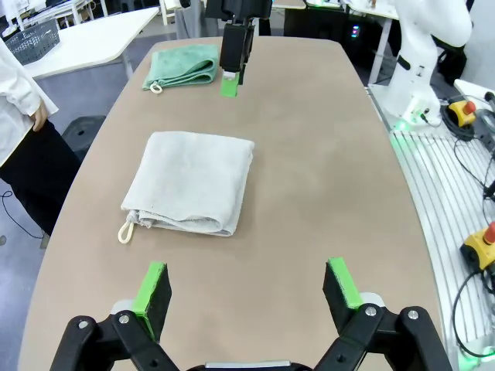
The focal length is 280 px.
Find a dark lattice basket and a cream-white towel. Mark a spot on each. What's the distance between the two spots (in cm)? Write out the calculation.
Dark lattice basket: at (35, 39), depth ≈ 85.6 cm
Cream-white towel: at (189, 182), depth ≈ 42.3 cm
Gap across the image ≈ 107.8 cm
Depth gap = 85.6 - 42.3 = 43.3 cm
Total distance = sqrt(gap across the image^2 + depth gap^2) = sqrt(107.8^2 + 43.3^2) = 116.2 cm
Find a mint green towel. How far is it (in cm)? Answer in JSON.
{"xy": [184, 65], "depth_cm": 64.3}
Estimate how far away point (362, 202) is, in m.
0.413
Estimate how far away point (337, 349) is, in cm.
7.6
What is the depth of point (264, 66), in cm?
66.9
